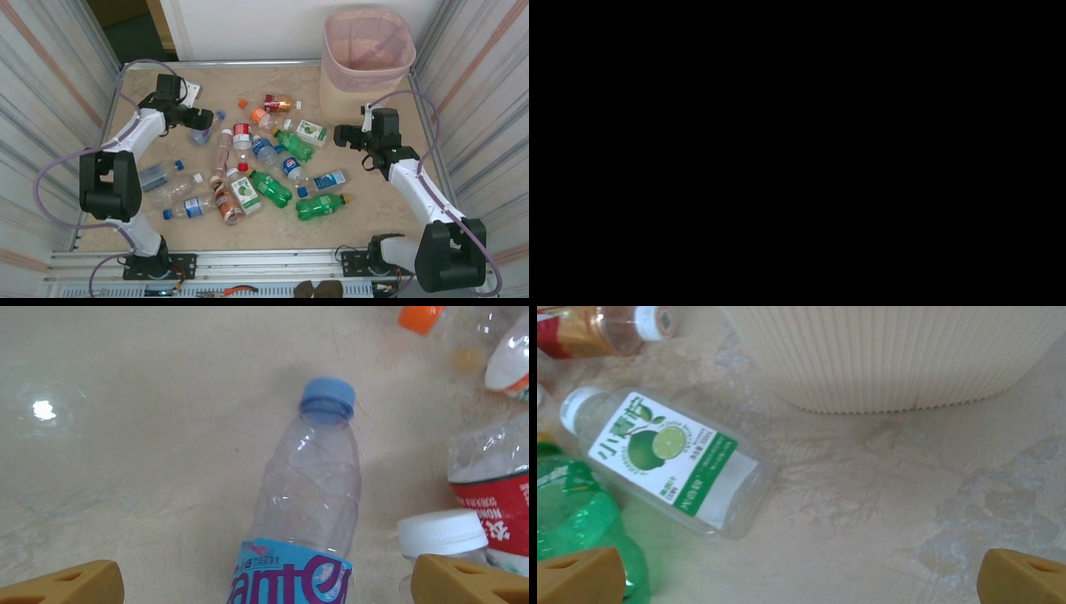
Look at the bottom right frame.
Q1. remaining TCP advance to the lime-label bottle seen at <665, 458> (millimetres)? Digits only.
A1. 123

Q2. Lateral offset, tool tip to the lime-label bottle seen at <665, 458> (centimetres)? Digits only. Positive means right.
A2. -8.6

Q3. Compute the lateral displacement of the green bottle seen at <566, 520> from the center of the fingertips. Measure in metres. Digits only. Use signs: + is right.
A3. -0.138

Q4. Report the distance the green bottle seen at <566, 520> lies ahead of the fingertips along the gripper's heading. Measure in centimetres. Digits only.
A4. 9.2

